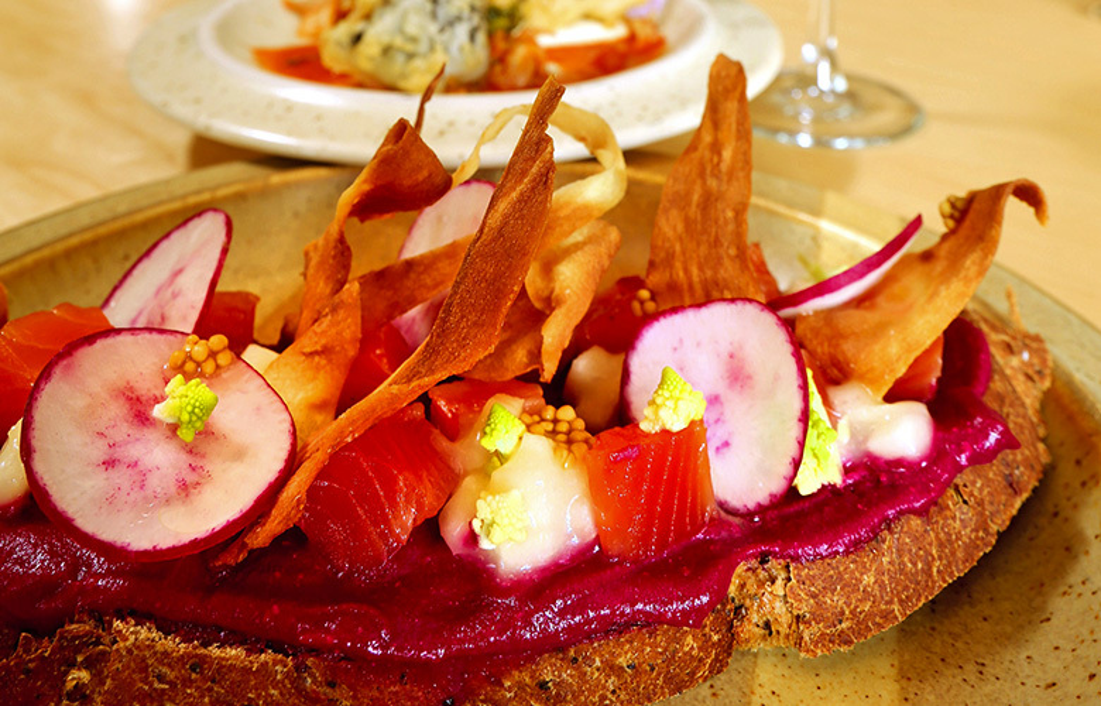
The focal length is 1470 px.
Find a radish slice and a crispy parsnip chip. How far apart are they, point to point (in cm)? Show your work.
Radish slice: pixel (146, 453), depth ≈ 23.5 cm
Crispy parsnip chip: pixel (452, 325), depth ≈ 23.2 cm
Difference in the image plane ≈ 5.3 cm
Depth difference = 23.5 − 23.2 = 0.3 cm
Straight-line distance = √(difference in the image plane² + depth difference²) = √(5.3² + 0.3²) = 5.3 cm
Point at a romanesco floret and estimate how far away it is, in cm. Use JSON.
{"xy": [819, 448], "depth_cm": 25.4}
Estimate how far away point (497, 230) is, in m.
0.232
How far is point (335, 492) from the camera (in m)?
0.241
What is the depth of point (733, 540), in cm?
25.0
